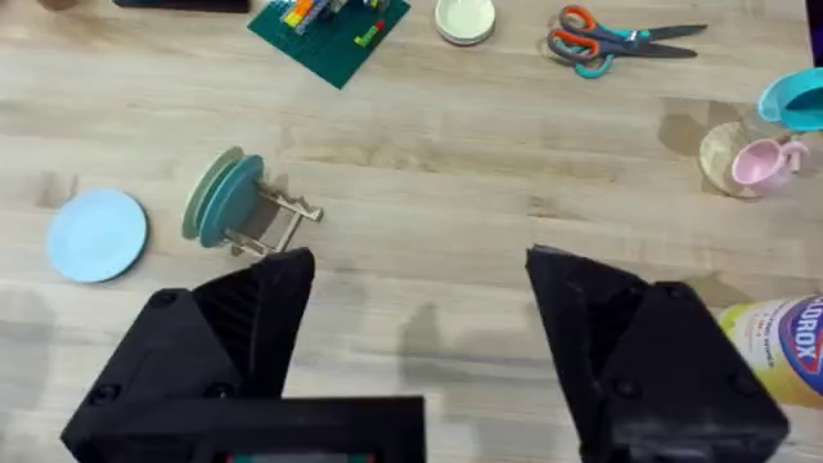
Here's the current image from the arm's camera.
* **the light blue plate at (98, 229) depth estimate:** 56.7 cm
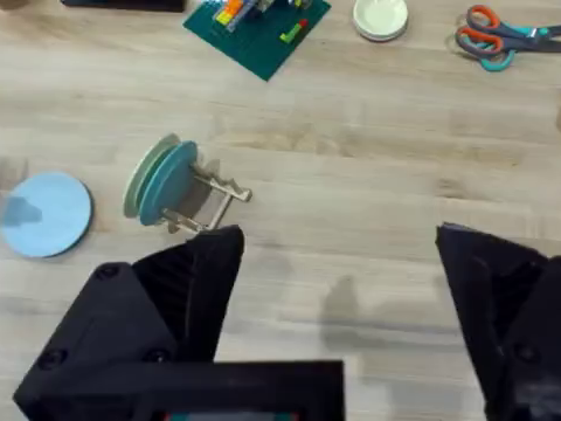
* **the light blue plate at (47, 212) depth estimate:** 56.7 cm
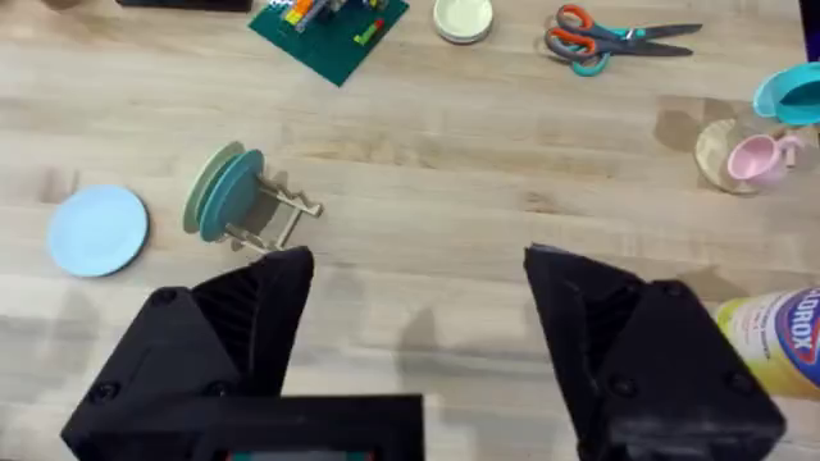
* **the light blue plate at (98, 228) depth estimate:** 56.8 cm
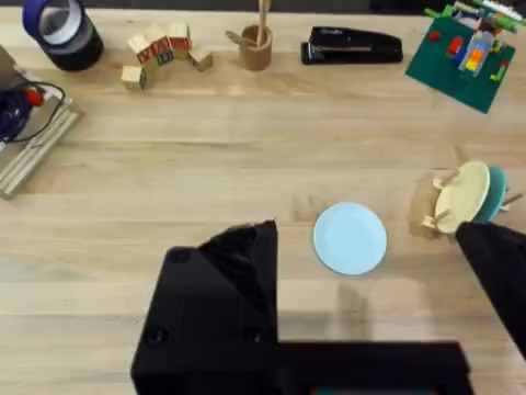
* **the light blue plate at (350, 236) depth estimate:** 62.9 cm
